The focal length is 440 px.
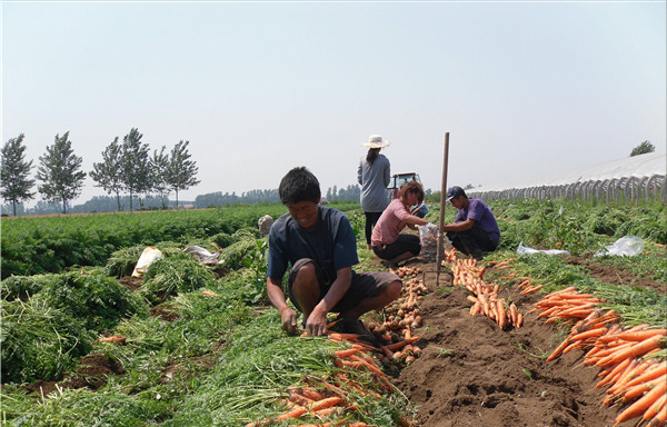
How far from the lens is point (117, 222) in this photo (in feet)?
39.7

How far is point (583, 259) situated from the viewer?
6.27m

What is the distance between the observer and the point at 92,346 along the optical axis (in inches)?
160

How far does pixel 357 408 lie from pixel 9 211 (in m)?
63.3

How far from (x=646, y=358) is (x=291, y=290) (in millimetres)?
2421

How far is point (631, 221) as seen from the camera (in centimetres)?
966

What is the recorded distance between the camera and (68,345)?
3871 mm

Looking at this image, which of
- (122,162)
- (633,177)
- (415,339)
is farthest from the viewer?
(122,162)

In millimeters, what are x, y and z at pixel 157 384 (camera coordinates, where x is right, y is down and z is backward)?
(-1325, 1283, -3307)

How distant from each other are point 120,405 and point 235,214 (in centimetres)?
1550

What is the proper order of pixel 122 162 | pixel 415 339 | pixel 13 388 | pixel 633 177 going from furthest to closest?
pixel 122 162 → pixel 633 177 → pixel 415 339 → pixel 13 388

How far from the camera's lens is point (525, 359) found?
131 inches

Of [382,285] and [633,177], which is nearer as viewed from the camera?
[382,285]

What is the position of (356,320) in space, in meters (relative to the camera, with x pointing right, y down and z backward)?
(0.20, 0.95, -3.90)

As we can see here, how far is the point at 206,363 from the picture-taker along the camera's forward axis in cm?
360

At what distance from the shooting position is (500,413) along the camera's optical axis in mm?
2564

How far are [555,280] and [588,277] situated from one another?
1.11 ft

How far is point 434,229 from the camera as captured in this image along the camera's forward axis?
7066 millimetres

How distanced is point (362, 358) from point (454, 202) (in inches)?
176

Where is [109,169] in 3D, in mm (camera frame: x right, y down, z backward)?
(-31882, -6250, -62594)

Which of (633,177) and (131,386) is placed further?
(633,177)

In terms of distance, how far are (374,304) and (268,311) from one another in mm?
1282

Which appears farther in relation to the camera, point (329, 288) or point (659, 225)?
point (659, 225)
